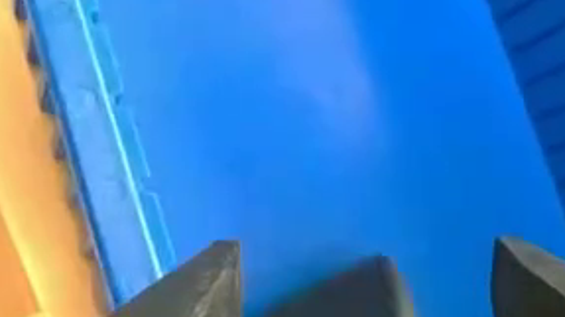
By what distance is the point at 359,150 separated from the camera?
0.502 m

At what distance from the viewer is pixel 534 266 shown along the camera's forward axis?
9.0 cm

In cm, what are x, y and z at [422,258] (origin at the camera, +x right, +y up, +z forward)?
(11.0, -7.9, 49.6)

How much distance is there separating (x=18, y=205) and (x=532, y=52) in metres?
0.451

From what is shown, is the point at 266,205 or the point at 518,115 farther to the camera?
the point at 518,115

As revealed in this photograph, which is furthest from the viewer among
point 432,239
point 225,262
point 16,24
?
point 432,239

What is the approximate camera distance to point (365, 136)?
50.7cm

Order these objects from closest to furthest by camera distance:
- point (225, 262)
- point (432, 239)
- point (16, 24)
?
point (225, 262)
point (16, 24)
point (432, 239)

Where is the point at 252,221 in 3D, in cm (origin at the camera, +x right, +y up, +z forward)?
(-2.0, -4.4, 44.8)

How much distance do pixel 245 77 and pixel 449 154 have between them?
0.623ft

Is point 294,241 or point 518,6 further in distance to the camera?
point 518,6

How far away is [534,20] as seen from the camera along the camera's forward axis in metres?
0.572

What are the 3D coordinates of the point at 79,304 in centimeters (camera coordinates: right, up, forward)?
(-12.2, -8.8, 39.3)

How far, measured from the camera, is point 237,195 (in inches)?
17.66

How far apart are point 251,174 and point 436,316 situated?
0.181 metres

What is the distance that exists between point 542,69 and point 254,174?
29.8cm

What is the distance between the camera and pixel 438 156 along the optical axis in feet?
1.747

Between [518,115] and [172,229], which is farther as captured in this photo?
[518,115]

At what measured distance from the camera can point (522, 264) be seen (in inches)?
3.59

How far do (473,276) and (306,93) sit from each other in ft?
0.659

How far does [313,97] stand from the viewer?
1.632 feet

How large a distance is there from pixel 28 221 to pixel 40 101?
77 mm

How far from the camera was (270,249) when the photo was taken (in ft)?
1.469
